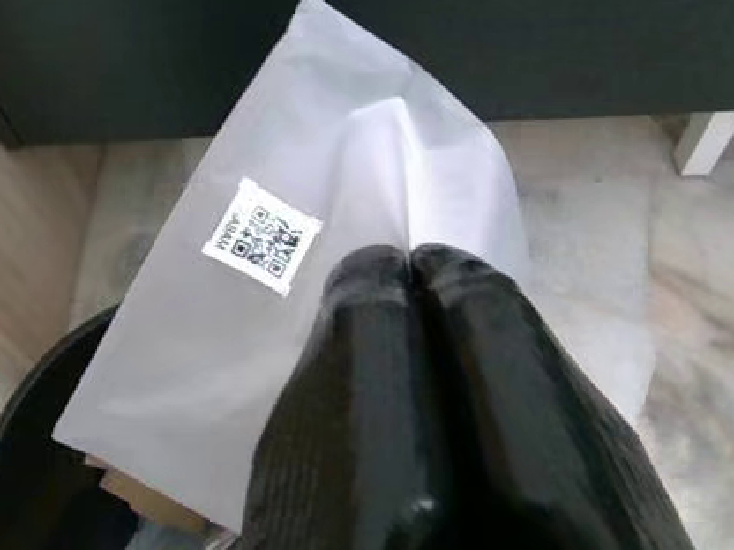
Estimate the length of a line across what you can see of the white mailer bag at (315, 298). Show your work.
Actual size ≈ 9.1 cm
Opposite edges: (185, 507), (446, 90)
Size in pixels = sqrt((446 - 185)^2 + (507 - 90)^2) = 492 px
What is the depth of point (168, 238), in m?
0.117
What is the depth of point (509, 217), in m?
0.133
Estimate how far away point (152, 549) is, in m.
0.643
